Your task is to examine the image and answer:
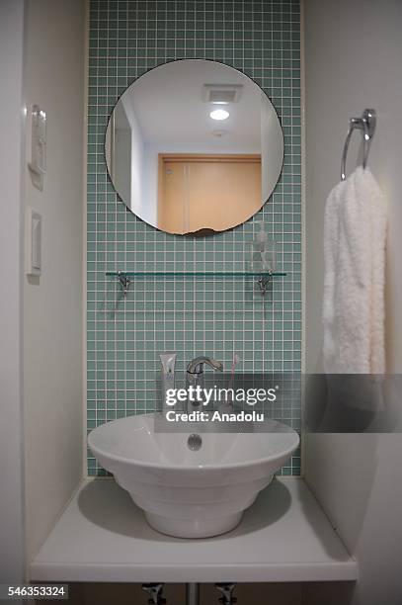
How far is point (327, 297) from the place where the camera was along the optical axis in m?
1.02

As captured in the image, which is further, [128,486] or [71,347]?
[71,347]

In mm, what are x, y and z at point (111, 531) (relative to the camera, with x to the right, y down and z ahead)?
(-233, 593, 1178)

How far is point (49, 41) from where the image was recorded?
115 cm

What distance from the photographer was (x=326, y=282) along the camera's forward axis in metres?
1.04

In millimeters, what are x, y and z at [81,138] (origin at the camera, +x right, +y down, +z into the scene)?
(-389, -532, 1479)

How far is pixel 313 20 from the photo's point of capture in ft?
4.66

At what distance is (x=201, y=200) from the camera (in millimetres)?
1494

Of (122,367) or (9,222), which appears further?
(122,367)

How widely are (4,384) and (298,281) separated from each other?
3.12 ft

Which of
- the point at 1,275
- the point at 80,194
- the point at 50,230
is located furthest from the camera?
the point at 80,194

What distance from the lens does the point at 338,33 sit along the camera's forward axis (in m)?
1.21

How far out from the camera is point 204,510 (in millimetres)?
1076

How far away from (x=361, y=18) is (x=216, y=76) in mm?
544

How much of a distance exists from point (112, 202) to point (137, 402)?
67 cm

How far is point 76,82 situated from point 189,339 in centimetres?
88

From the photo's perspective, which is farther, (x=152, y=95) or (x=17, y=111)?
(x=152, y=95)

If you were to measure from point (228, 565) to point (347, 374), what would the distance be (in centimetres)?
52

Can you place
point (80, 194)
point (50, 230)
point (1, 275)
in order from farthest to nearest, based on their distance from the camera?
point (80, 194)
point (50, 230)
point (1, 275)

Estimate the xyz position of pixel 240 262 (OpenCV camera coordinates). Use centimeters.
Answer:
(13, -13, 150)

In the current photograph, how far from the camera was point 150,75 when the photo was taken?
1502mm

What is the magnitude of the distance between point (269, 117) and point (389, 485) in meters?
1.15

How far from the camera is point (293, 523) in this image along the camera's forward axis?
1.22 metres
